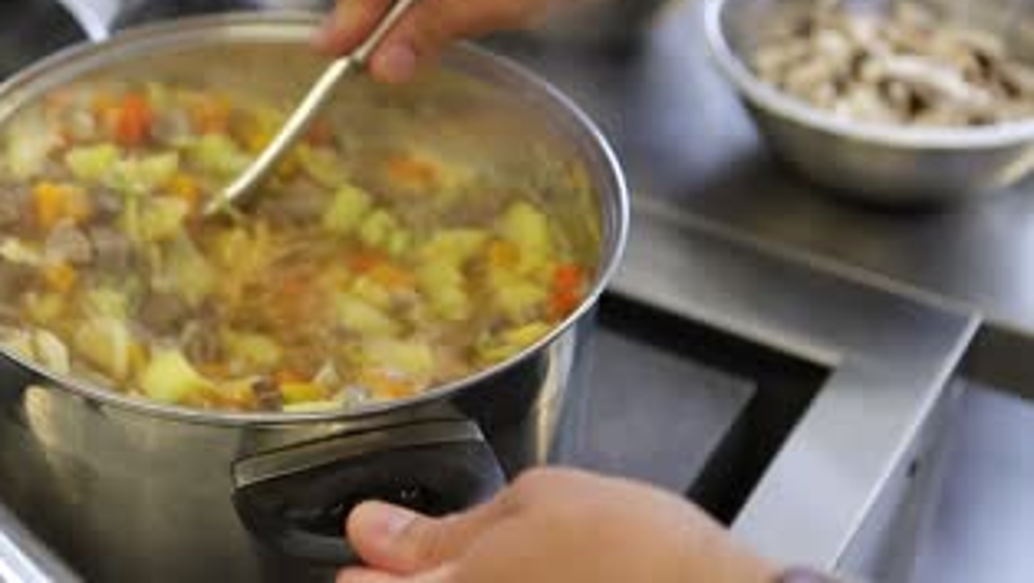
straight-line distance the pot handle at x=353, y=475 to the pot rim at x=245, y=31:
0.231 m
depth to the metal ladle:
1.027 m
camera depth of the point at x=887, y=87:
1.189 m
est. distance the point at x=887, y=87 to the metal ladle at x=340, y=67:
0.282 m
